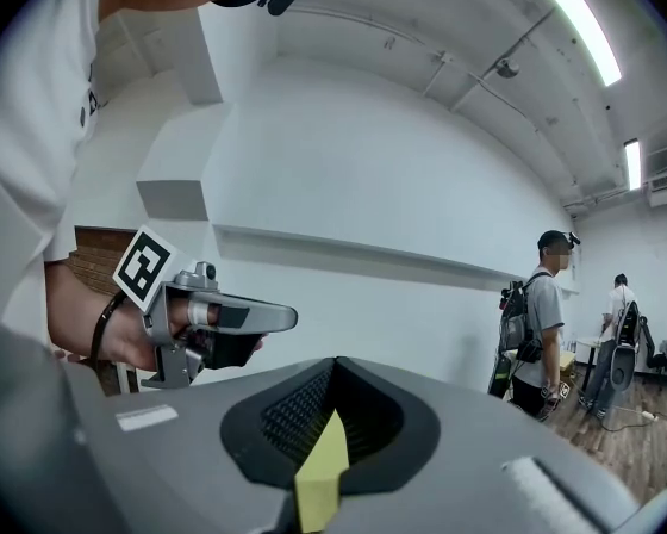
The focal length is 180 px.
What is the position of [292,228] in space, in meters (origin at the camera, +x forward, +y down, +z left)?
(0.869, -0.192, 0.203)

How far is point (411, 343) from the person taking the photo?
1.074m

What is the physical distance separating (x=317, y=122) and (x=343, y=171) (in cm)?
40.8

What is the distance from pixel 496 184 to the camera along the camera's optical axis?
1246 mm

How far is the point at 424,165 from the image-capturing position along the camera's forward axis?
1080 millimetres

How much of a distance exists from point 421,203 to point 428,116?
95.3cm

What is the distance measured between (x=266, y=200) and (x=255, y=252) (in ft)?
0.968

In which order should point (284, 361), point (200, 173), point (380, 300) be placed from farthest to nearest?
point (380, 300), point (284, 361), point (200, 173)

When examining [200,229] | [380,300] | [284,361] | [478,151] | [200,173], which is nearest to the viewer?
[200,173]

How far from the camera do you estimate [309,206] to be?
2.945 feet

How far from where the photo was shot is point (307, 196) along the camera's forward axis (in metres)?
0.902

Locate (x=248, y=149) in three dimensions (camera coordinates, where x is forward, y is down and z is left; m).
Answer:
(0.874, -0.669, 0.487)

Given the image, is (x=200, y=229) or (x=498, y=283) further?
(x=498, y=283)

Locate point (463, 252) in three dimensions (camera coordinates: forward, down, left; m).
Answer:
(1.055, -0.107, -0.886)

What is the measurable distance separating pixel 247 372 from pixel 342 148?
1.432 metres

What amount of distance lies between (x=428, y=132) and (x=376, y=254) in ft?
3.628

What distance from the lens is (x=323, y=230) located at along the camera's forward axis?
89.6 cm

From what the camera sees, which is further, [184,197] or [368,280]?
[368,280]

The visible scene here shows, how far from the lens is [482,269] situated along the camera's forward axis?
1136 mm

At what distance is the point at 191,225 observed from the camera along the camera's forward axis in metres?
0.750

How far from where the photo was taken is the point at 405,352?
1061 millimetres

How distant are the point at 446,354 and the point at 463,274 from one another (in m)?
0.630

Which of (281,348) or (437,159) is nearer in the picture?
(281,348)
